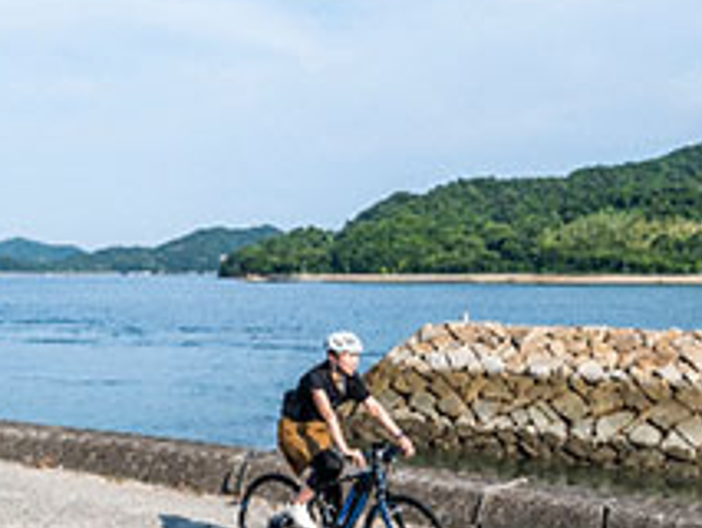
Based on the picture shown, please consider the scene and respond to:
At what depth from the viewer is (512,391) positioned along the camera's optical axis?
29946 millimetres

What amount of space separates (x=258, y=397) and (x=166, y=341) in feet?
89.8

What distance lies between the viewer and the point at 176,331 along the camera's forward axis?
245 feet

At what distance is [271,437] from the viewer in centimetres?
3005

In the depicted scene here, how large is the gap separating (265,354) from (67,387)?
1528 centimetres

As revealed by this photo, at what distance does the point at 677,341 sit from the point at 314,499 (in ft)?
76.6

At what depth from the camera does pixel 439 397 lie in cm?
3175

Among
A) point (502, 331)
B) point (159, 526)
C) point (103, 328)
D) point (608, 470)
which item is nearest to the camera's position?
point (159, 526)

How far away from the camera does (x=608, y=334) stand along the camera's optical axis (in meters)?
31.5

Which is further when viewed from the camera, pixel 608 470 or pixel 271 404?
pixel 271 404

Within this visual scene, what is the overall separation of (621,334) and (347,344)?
2466 cm

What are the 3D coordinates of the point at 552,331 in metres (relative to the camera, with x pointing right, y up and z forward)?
(5.18, -1.78, 33.24)

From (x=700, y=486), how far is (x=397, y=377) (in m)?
9.71

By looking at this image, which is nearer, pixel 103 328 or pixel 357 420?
pixel 357 420

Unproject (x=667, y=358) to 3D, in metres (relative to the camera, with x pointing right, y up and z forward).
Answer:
(6.99, -2.11, 28.63)

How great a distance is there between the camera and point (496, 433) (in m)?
29.8

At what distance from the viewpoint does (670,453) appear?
26684 mm

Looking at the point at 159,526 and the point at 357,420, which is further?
the point at 357,420

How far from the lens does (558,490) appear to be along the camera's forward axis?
31.4ft

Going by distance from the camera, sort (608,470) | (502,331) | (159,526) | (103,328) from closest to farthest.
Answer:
(159,526) → (608,470) → (502,331) → (103,328)

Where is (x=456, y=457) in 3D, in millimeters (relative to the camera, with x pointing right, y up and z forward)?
(2345, -4398, 28811)

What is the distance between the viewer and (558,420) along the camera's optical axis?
2873 centimetres
